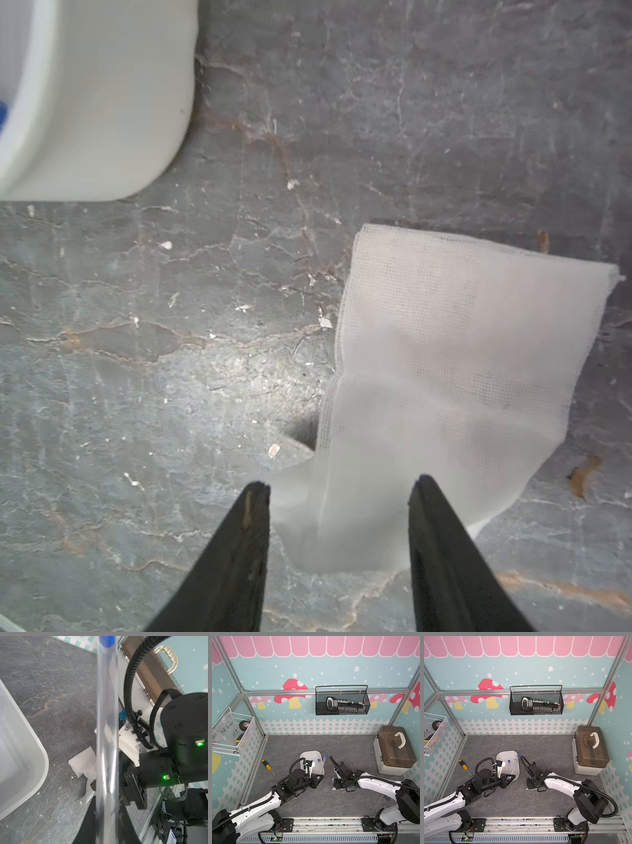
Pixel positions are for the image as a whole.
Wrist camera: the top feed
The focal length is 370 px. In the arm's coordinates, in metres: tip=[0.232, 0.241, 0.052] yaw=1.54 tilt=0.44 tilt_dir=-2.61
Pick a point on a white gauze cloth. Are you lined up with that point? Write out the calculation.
White gauze cloth: pixel (459, 348)
Spot straight below the gripper: (364, 439)
Gap right in the image ≈ 0.032 m
Gap up in the image ≈ 0.033 m
Image right, in the arm's axes = (cos(yaw), sin(yaw)) = (cos(1.54), sin(1.54)) = (0.031, 1.000)
Image up, in the arm's axes = (-sin(yaw), cos(yaw)) = (-1.000, 0.031)
Move = gap right × image right + gap up × image up = 0.032 × (0.031, 1.000) + 0.033 × (-1.000, 0.031) = (-0.032, 0.033) m
Target = tip + move = (0.232, 0.241) + (-0.032, 0.033) = (0.200, 0.274) m
Length of the move = √((-0.032)² + 0.033²) = 0.046 m
Lined up (within 0.02 m)? 0.046 ≥ 0.02, so no
